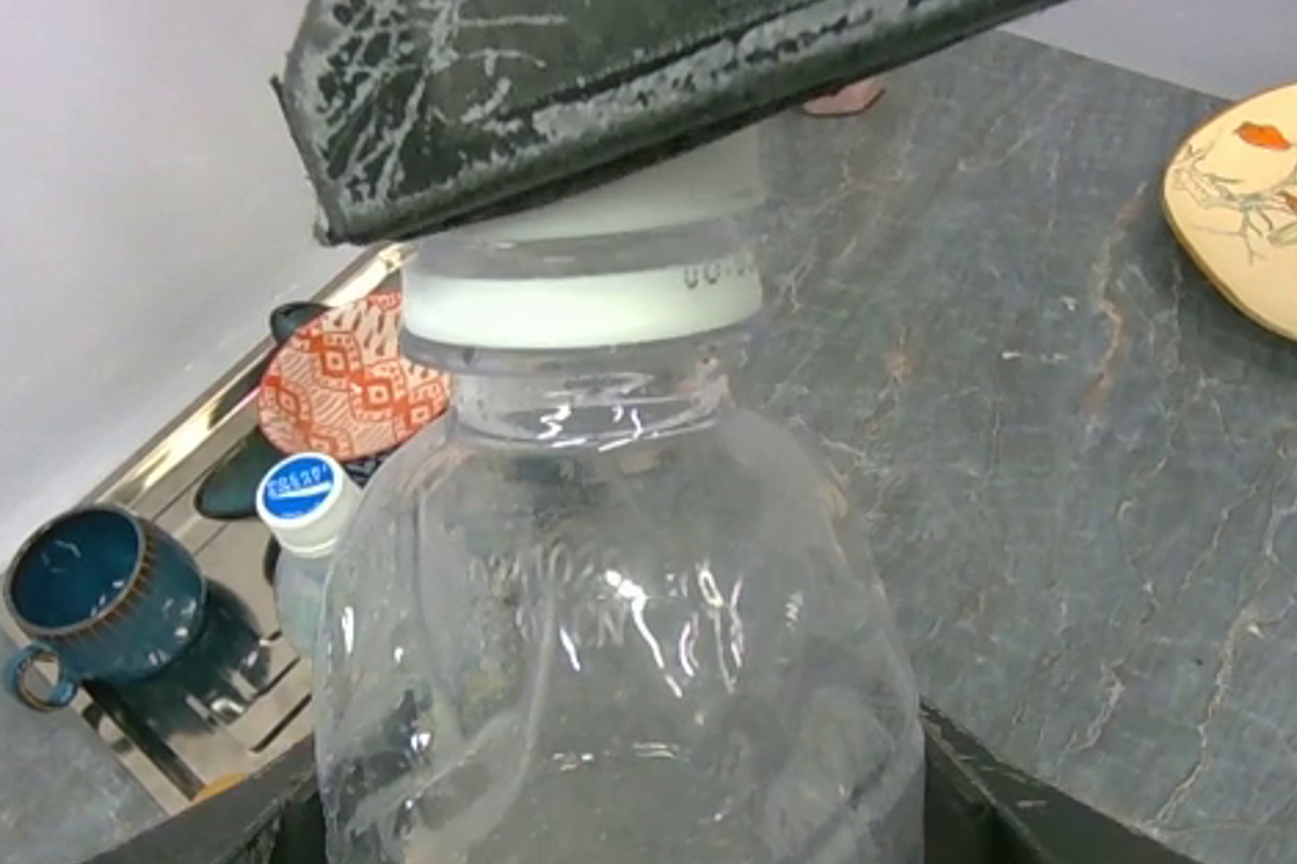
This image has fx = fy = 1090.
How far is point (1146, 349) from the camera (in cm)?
54.8
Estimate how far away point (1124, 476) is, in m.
0.511
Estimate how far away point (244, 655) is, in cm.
56.3
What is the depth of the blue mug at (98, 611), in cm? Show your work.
Physical size: about 9.1 cm
Opposite edges: (65, 513), (122, 680)
Size in pixels = sqrt((122 - 65)^2 + (680 - 513)^2) = 176 px
Depth = focal length * physical size / size in pixels = 1090 * 9.1 / 176 = 56.4 cm
